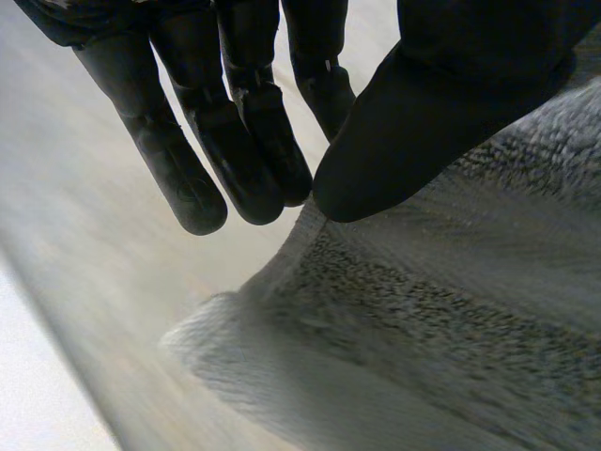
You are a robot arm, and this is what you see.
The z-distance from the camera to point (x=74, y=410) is 53.7 cm.
